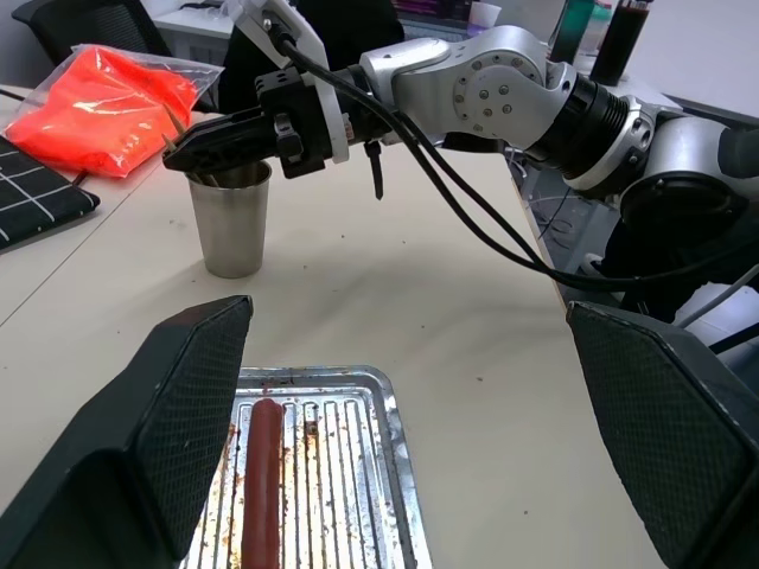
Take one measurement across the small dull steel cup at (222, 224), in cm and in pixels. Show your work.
Physical span ≈ 5.1 cm
Opposite edges: (199, 229), (266, 216)
Span in the image = √((266 − 199)² + (229 − 216)²) = 68 px
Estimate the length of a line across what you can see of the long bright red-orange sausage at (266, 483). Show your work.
Physical span ≈ 1.7 cm
Opposite edges: (245, 483), (279, 484)
Span in the image = √((279 − 245)² + (484 − 483)²) = 34 px
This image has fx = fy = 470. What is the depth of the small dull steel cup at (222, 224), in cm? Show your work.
Depth = focal length × physical span / span in the image = 470 × 5.1 / 68 = 35.2 cm
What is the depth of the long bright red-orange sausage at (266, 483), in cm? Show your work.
Depth = focal length × physical span / span in the image = 470 × 1.7 / 34 = 23.5 cm
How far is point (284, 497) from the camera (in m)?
0.23
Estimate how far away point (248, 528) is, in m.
0.21
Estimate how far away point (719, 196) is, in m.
0.28
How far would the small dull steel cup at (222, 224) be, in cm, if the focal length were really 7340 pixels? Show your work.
Depth = focal length × physical span / span in the image = 7340 × 5.1 / 68 = 550.5 cm
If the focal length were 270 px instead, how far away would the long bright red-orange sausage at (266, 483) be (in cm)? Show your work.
Depth = focal length × physical span / span in the image = 270 × 1.7 / 34 = 13.5 cm
